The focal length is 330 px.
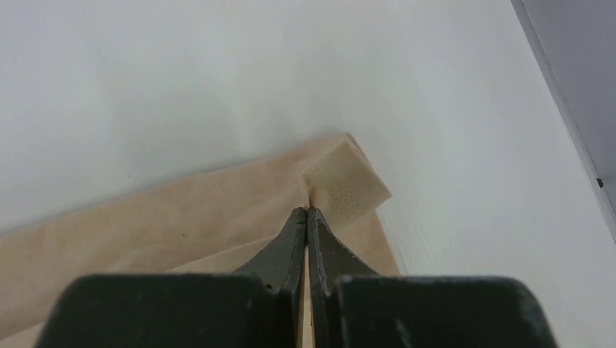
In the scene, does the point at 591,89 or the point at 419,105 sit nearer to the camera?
the point at 419,105

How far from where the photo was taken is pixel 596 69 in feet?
0.95

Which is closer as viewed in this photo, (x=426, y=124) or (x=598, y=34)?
(x=426, y=124)

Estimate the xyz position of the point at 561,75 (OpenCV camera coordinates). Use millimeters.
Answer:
(230, -90, 297)

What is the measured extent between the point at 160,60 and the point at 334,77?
12.4cm

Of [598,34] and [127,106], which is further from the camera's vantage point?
[598,34]

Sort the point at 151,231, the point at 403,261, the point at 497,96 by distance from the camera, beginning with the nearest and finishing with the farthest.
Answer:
the point at 151,231 < the point at 403,261 < the point at 497,96

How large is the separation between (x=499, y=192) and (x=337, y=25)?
0.18 meters

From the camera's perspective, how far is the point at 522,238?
256 mm

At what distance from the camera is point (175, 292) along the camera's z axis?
0.03m

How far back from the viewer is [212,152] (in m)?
0.23

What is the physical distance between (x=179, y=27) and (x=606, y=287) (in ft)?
1.27

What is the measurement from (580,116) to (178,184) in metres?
0.35

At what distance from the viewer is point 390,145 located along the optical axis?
248 mm

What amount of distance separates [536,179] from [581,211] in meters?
0.05

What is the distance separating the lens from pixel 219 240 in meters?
0.21

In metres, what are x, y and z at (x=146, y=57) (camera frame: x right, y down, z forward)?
(-0.111, -0.080, 0.228)

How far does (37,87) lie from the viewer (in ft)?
0.70

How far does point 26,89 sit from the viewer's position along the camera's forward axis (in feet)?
0.70

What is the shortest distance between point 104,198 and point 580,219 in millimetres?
358

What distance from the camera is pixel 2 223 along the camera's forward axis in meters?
0.20

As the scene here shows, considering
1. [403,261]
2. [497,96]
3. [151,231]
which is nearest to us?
[151,231]

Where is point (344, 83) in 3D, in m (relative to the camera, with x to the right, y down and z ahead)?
(0.027, -0.068, 0.249)
